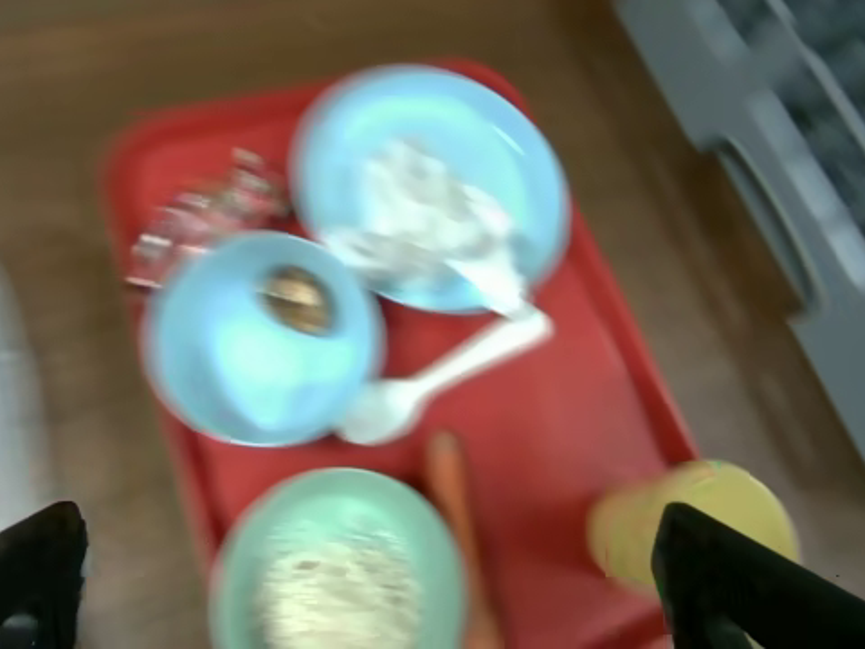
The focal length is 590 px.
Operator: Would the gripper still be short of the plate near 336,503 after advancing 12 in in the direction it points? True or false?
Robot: false
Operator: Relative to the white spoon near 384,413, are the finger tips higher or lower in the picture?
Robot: lower
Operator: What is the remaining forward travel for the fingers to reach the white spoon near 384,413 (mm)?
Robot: about 218 mm
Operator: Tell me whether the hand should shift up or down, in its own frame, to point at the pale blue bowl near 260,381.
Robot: down
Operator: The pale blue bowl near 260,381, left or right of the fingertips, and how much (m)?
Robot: 0.068 m to the left
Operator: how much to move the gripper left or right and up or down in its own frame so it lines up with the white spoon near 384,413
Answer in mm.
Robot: 6 mm to the right, then 127 mm down
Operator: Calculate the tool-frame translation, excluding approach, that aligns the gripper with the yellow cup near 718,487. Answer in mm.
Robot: 169 mm to the right, then 125 mm down
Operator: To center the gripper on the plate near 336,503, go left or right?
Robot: left
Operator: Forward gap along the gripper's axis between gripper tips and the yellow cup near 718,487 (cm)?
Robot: about 15.2 cm
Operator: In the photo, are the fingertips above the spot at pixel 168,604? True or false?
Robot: true
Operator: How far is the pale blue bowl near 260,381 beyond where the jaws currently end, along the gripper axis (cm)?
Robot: about 22.6 cm
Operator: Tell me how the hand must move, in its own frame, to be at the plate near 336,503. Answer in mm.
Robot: 21 mm to the left, then 155 mm down, then 173 mm forward
